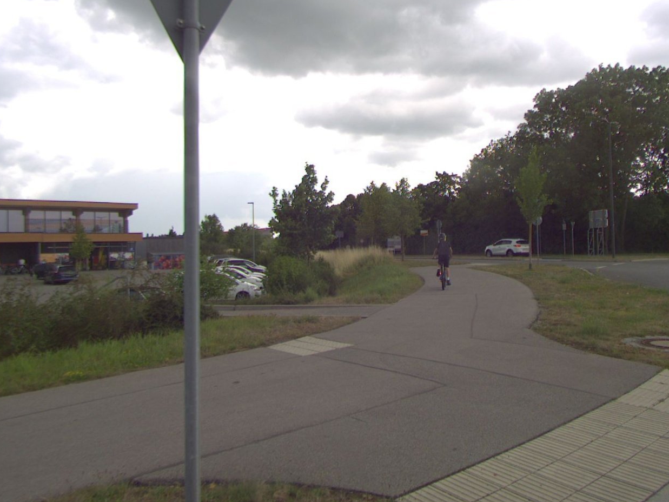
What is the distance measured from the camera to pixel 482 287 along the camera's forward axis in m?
14.8

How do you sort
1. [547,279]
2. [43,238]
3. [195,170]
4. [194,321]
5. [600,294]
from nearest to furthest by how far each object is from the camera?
[195,170] < [194,321] < [600,294] < [547,279] < [43,238]

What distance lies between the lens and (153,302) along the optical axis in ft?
36.2

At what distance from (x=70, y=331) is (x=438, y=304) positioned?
722 centimetres

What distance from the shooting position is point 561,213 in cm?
4975

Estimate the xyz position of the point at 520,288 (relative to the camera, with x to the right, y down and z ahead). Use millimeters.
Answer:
(4944, 961, 14082)

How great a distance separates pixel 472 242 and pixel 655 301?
5221 cm

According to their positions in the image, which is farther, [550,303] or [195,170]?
[550,303]

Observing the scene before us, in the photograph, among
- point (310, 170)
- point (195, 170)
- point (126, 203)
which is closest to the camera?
point (195, 170)

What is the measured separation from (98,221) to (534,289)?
2604 inches

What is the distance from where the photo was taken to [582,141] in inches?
1945

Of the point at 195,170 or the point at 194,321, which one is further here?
the point at 194,321

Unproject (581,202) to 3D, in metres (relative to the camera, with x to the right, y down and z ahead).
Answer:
(24.19, -4.60, 51.20)

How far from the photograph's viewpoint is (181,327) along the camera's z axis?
1072 cm

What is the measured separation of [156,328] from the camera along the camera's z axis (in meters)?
10.6

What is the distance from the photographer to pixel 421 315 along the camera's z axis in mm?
9959

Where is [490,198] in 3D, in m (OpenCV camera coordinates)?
(17.21, -5.54, 57.94)

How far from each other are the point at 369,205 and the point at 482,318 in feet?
121

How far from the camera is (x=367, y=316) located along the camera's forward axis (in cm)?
1021

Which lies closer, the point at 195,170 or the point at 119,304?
the point at 195,170

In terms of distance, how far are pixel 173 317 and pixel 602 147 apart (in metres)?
44.0

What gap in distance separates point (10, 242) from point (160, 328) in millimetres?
63487

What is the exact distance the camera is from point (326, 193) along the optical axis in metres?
24.0
